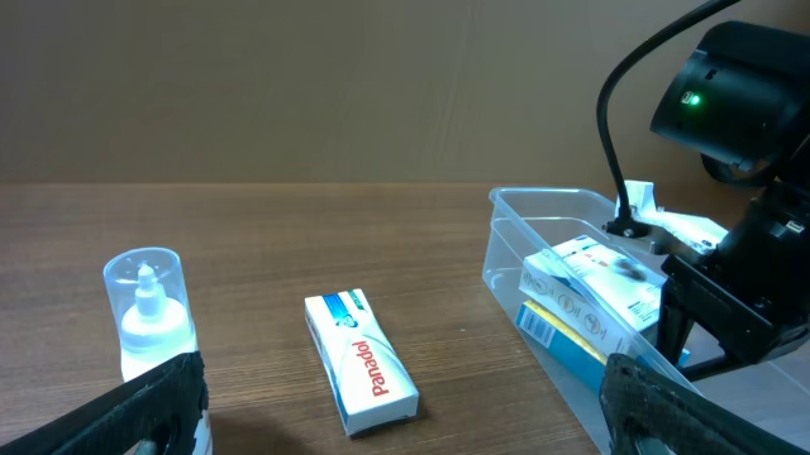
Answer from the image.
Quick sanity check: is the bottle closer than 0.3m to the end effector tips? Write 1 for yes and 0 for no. 1
